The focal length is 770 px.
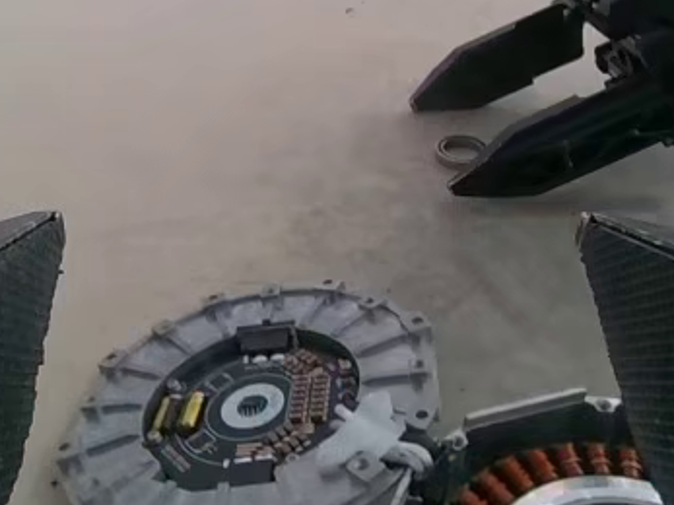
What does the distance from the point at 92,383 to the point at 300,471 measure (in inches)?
3.17

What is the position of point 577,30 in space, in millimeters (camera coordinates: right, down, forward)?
(95, -89, 307)

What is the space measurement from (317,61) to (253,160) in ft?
0.30

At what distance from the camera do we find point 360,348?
19.0 cm

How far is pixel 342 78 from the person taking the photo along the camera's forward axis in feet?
1.16

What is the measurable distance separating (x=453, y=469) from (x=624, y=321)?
2.91 inches

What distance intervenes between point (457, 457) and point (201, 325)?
0.08m

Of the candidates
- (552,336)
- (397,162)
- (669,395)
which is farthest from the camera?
(397,162)

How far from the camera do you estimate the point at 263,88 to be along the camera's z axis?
0.35m

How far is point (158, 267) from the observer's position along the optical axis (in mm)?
248

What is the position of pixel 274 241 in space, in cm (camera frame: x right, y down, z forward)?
(-2.1, -0.4, 25.9)

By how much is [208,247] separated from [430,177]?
0.09 metres

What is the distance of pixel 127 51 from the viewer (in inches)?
15.07

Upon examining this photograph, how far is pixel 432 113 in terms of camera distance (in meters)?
0.33

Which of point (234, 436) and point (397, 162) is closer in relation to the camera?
point (234, 436)

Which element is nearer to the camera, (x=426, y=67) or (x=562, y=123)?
(x=562, y=123)

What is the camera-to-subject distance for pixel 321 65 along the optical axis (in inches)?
14.40

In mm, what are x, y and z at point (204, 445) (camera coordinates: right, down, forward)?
(-30, 43, 174)

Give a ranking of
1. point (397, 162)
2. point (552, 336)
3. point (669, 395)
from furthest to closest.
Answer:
point (397, 162), point (552, 336), point (669, 395)

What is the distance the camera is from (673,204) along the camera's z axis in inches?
10.79

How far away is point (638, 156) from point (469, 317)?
0.12 m

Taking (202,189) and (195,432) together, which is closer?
(195,432)

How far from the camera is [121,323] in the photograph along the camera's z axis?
0.747 ft
